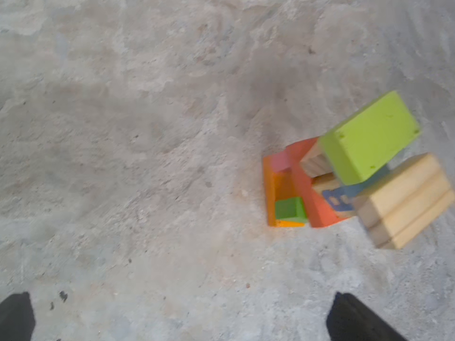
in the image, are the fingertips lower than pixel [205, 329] No.
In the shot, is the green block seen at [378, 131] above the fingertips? Yes.
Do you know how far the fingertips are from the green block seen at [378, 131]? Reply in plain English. 15.7cm from the fingertips.
